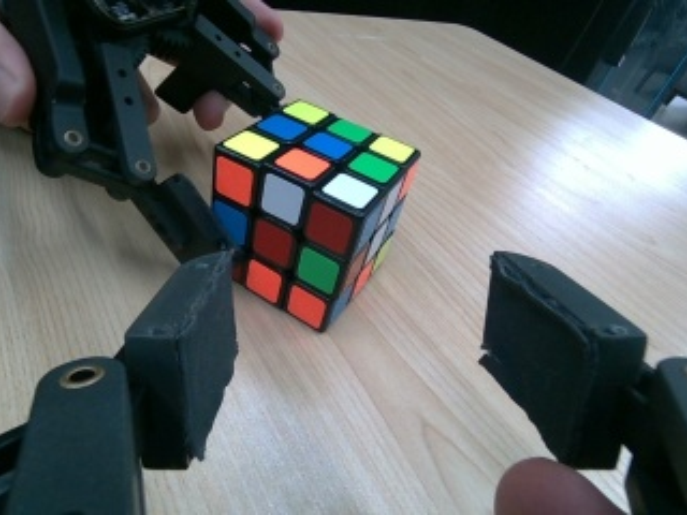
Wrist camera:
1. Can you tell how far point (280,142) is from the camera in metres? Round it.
0.16
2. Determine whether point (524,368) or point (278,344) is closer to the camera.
point (524,368)
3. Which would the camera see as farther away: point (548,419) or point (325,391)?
point (325,391)
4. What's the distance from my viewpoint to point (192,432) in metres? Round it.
0.07
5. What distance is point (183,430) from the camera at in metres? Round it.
0.07
